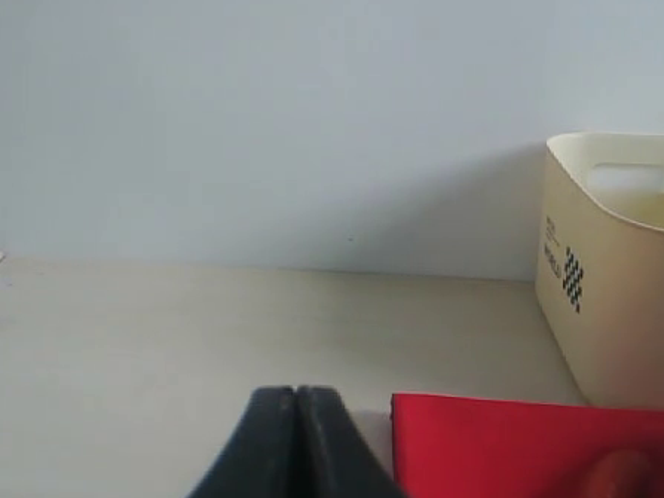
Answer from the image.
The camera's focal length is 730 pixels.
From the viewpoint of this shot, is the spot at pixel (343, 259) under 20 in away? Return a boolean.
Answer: false
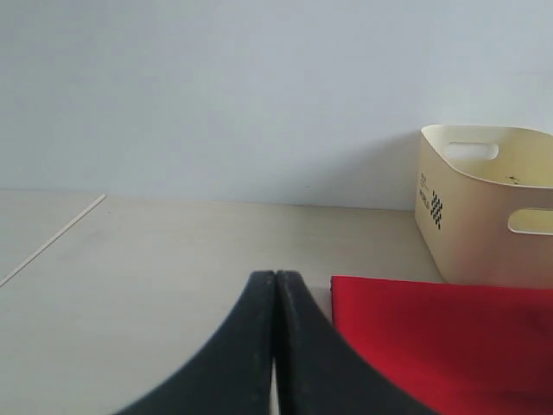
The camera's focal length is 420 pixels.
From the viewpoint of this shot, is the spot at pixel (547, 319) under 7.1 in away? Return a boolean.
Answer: false
